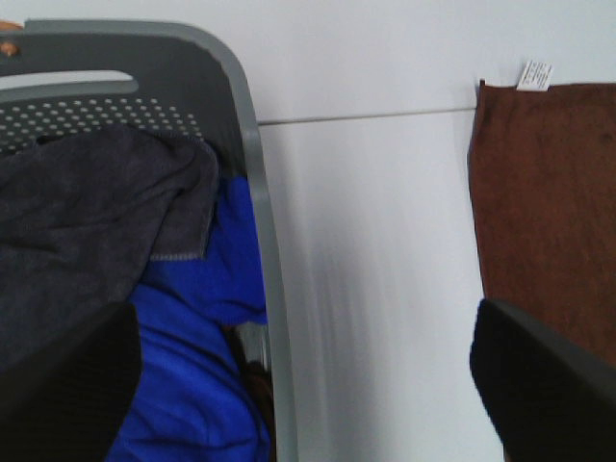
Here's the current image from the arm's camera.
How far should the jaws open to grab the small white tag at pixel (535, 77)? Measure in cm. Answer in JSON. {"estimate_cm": 2.7}
